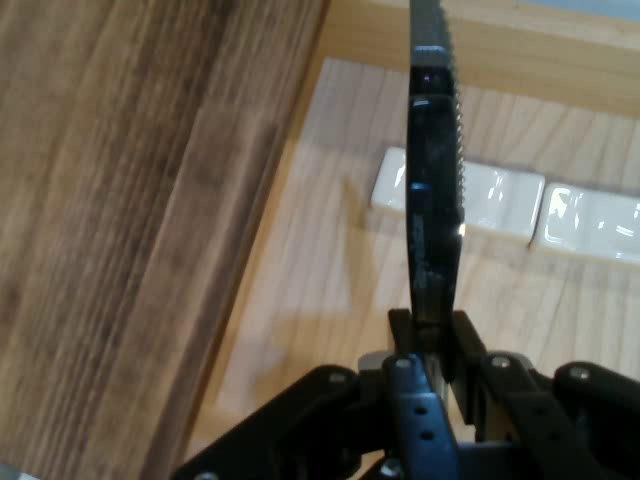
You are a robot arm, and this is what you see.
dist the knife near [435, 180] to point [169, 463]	23 centimeters
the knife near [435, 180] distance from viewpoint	16 centimeters
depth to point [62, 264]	34 centimeters
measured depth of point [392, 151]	41 centimeters
